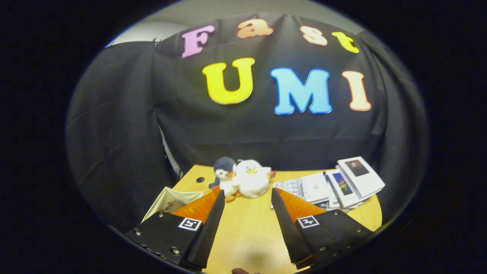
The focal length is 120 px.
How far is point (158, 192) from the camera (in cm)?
77.3
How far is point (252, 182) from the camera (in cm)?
47.9
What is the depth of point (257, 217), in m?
0.41
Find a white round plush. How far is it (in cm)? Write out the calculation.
Location: (251, 176)
Edge pixels: (235, 176), (268, 181)
Size in the image = √((268 - 235)² + (181 - 176)²) = 33 px
Actual size ≈ 14.1 cm
Depth = focal length × actual size / size in the image = 120 × 14.1 / 33 = 51.3 cm
